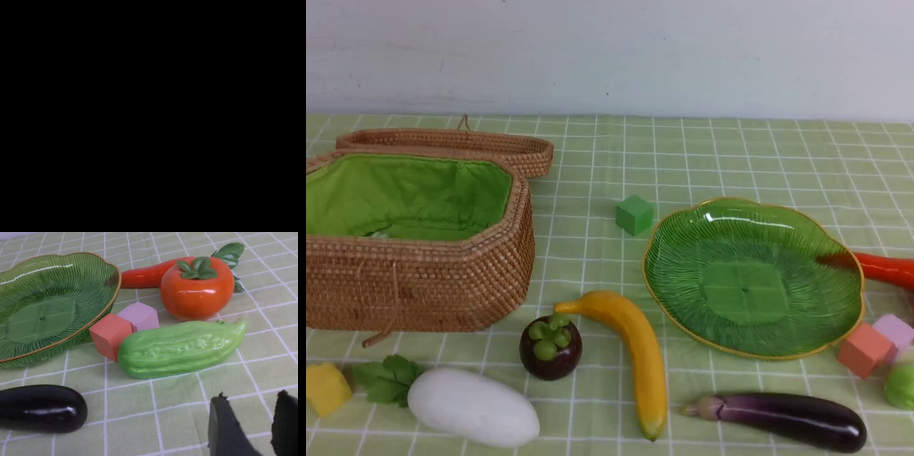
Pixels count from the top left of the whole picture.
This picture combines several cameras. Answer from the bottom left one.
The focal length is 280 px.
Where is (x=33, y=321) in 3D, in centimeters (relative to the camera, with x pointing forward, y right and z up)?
(39.9, -16.5, 3.2)

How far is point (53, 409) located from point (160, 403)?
96mm

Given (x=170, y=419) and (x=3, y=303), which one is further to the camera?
(x=3, y=303)

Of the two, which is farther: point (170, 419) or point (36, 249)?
point (36, 249)

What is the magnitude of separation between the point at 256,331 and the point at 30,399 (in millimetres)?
239

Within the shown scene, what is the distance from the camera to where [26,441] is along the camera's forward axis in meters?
0.26

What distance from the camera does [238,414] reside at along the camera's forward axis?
24.1cm

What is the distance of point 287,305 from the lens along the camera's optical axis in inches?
13.12

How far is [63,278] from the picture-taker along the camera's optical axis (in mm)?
450

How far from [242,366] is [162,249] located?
0.982 feet

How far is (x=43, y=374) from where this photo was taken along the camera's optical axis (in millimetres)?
319

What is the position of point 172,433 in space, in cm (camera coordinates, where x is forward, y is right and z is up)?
(23.8, 2.0, -7.6)

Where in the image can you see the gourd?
(181, 348)

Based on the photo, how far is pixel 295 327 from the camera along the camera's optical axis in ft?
1.00

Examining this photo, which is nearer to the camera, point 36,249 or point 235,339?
point 235,339

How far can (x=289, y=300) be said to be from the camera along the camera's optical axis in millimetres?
339

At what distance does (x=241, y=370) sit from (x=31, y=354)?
214mm

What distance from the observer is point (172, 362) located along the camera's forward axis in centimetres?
26.1
